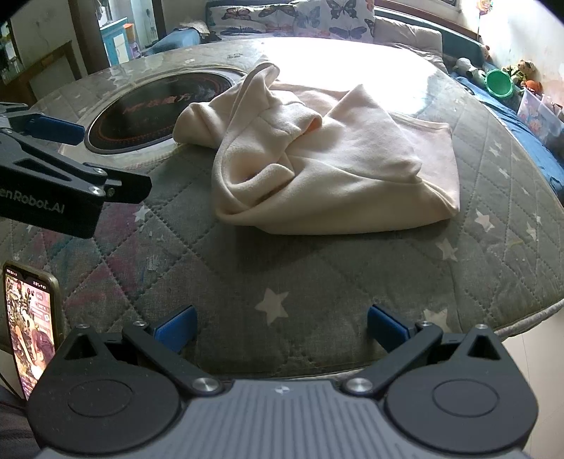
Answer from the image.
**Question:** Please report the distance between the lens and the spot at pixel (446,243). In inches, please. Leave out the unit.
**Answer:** 7.5

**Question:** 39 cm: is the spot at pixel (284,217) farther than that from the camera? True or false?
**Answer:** False

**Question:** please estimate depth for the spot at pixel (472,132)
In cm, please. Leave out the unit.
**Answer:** 30.1

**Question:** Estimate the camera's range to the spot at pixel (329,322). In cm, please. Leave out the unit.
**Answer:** 15.9

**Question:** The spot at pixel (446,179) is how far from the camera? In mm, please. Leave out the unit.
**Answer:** 218

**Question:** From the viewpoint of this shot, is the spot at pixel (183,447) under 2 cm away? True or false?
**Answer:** False

